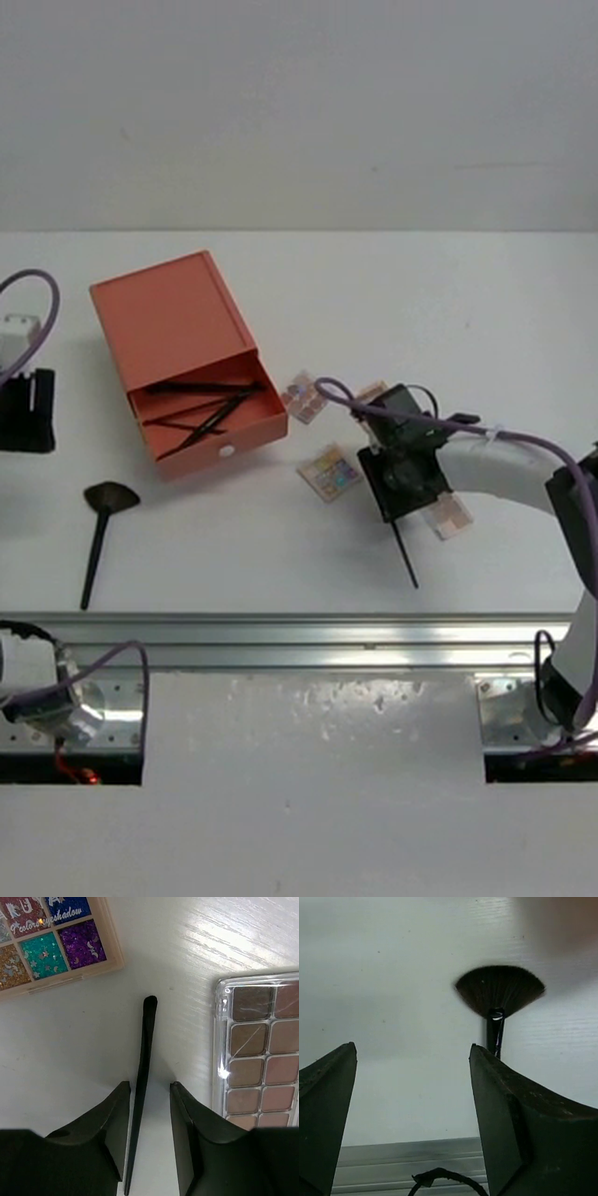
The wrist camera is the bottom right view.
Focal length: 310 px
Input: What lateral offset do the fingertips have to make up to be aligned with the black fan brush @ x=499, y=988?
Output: Right 7.4 centimetres
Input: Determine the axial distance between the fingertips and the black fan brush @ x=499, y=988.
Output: About 10.9 centimetres
